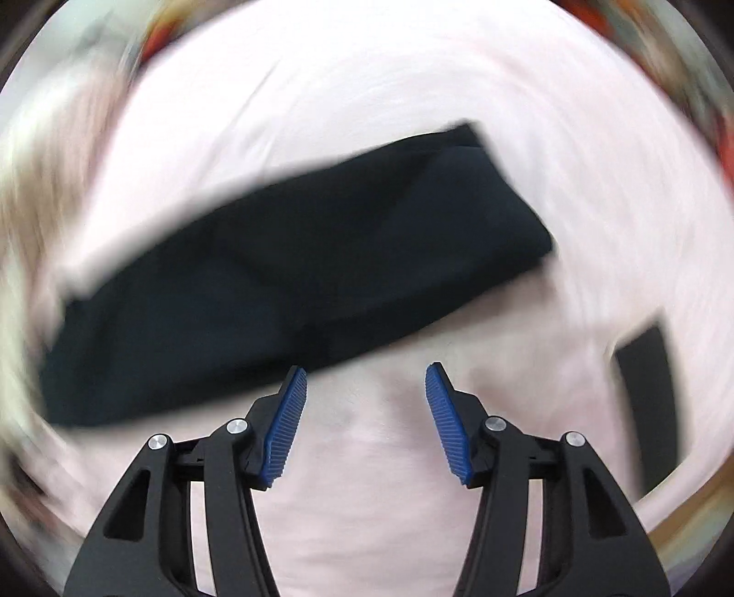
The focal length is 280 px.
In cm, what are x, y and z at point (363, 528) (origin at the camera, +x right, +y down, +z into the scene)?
(-0.2, 16.5, 15.7)

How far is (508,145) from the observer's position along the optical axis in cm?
19.6

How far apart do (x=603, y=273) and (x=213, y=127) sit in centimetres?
48.7

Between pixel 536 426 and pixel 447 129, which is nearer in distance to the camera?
pixel 536 426

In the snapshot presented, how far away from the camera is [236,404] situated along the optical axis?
200 mm

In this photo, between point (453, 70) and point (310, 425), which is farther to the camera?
point (453, 70)

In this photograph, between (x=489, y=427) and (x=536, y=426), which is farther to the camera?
(x=536, y=426)

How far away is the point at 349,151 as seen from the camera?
0.768 ft

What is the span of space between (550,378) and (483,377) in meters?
0.048

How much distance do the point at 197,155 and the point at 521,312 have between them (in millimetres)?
419

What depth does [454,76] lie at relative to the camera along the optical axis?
22.9 centimetres

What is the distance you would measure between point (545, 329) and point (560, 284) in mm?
35

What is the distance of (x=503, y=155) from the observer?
0.641 feet

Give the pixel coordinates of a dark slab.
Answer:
[647,395]

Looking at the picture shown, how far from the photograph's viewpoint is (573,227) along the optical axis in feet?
0.552

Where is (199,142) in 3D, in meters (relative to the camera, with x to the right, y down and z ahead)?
(-0.244, -0.232, 0.311)

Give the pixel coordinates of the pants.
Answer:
[275, 285]

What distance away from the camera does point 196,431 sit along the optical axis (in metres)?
0.207

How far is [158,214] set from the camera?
298 mm
